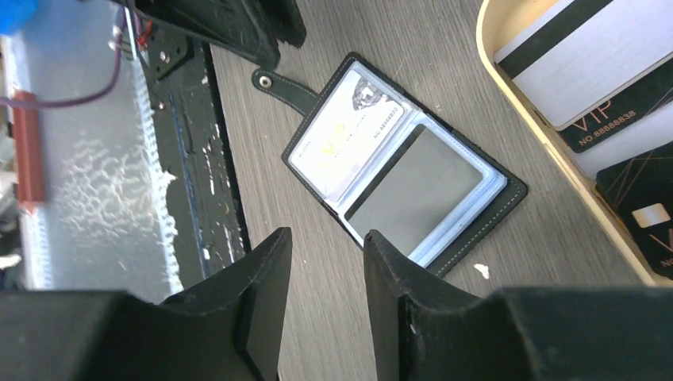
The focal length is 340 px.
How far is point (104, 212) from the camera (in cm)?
46.6
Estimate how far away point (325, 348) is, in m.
0.271
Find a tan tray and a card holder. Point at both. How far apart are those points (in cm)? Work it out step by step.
Tan tray: pixel (505, 25), depth ~ 18.6 cm
Card holder: pixel (400, 134), depth ~ 22.9 cm
Offset in the image plane ~ 7.2 cm
Depth offset = 22.9 - 18.6 = 4.3 cm
Distance = sqrt(offset in the image plane**2 + depth offset**2) = sqrt(7.2**2 + 4.3**2) = 8.4 cm
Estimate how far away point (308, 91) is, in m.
0.277
